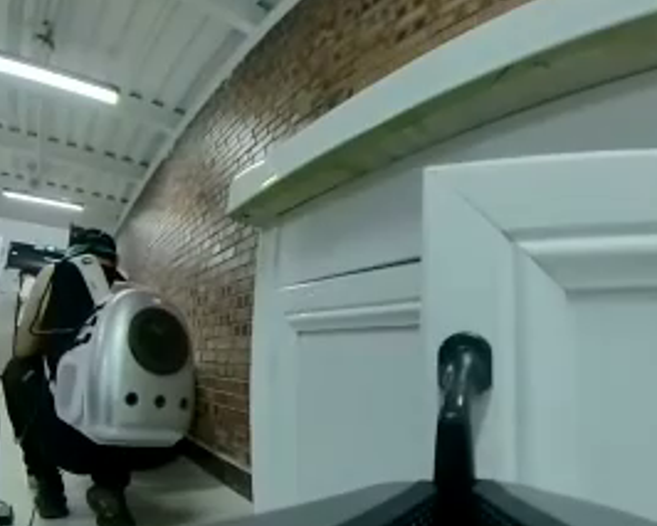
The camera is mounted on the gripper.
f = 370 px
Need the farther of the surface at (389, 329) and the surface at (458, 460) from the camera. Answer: the surface at (389, 329)
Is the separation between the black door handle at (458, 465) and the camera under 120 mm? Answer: yes
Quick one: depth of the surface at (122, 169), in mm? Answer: approximately 4923 mm
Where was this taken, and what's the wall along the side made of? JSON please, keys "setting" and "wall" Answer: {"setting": "indoors, under a white ceiling with strip lights", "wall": "brown brick or brick-look surface"}
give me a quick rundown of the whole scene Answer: A white panelled door or cabinet front with a black handle fills the right side, close to the camera. On the left, a person in dark clothes and a cap stands with a silvery-white hard-shell backpack on. Behind them a brick wall runs back under a white ceiling with strip lights.
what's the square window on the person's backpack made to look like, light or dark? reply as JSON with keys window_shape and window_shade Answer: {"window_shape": "round, not square", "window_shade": "dark"}
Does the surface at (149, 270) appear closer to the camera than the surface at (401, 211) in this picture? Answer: no
